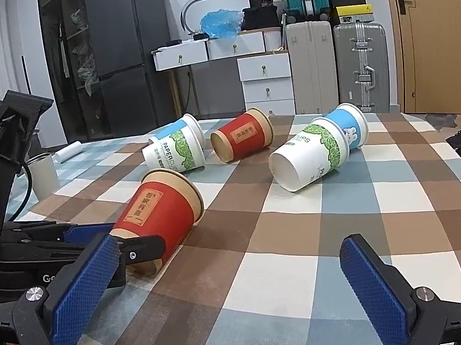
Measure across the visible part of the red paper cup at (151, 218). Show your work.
Actual size ~ 6.0 cm
Endpoints: (129, 201), (182, 241)
Size in the image = sqrt((182 - 129)**2 + (241 - 201)**2) = 66 px
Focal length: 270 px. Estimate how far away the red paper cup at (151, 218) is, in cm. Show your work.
Depth = focal length * actual size / size in the image = 270 * 6.0 / 66 = 24.5 cm
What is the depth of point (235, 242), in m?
0.25
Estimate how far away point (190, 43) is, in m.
1.75
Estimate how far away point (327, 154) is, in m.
0.30
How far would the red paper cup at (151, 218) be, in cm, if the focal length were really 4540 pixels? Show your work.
Depth = focal length * actual size / size in the image = 4540 * 6.0 / 66 = 412.7 cm
